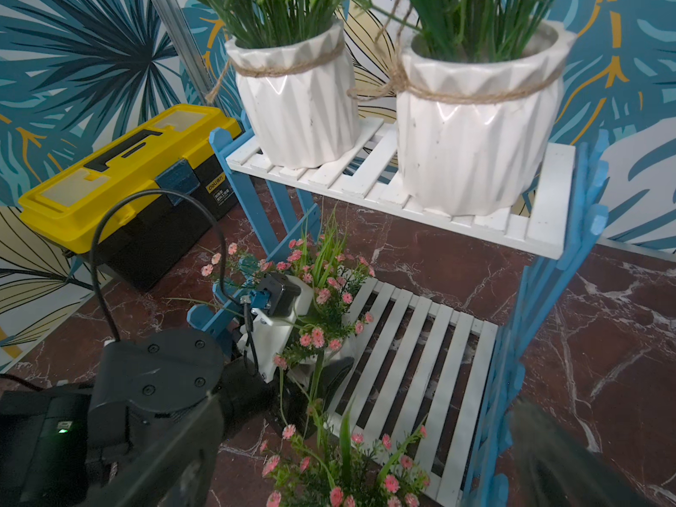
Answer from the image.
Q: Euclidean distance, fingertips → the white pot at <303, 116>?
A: ~181 mm
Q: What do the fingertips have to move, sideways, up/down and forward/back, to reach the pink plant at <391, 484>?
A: 20 mm right / 158 mm down / 57 mm forward
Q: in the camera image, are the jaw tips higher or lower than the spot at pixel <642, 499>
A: higher
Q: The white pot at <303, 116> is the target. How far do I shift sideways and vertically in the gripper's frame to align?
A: 45 mm left / 75 mm up
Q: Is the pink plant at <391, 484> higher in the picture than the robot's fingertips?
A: no
